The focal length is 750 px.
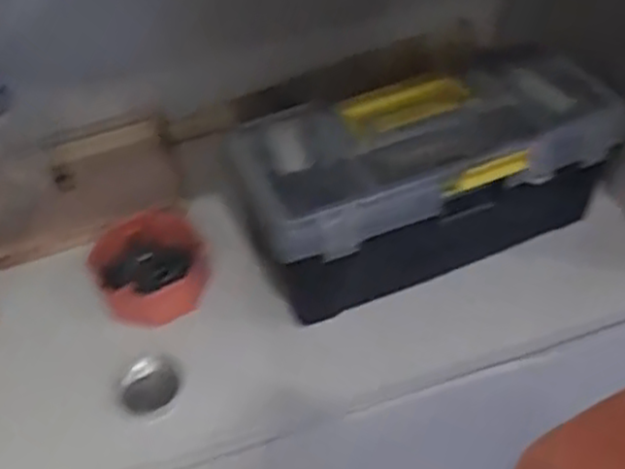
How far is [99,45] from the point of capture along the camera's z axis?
799 millimetres

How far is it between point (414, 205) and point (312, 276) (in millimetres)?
130

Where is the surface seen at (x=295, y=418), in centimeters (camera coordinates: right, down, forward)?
(-1.4, 15.3, 62.7)

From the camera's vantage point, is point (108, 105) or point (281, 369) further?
point (108, 105)

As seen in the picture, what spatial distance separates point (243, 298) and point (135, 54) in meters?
0.33

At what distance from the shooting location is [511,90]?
0.65m

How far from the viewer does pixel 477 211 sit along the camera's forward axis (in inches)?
24.00

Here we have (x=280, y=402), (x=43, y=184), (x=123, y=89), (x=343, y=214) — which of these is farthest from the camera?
(x=123, y=89)

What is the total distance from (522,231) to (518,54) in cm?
15.9

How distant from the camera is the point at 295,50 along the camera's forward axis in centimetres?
86.4

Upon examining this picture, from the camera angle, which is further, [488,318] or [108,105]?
[108,105]

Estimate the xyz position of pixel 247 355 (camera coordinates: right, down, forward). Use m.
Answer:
(-0.055, 0.103, 0.641)

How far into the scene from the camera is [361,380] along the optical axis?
64.0 cm

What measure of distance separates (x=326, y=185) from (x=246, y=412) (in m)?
0.20

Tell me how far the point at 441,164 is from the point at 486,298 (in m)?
0.13

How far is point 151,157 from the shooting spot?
80.9 centimetres

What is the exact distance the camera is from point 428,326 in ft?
2.12

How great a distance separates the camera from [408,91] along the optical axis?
656mm

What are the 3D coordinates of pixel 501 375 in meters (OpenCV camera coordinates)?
(0.159, 0.119, 0.646)

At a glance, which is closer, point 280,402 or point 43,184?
point 280,402

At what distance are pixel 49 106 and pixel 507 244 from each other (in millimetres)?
507

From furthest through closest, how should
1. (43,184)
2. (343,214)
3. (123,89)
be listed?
1. (123,89)
2. (43,184)
3. (343,214)

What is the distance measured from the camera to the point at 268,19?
0.83 meters
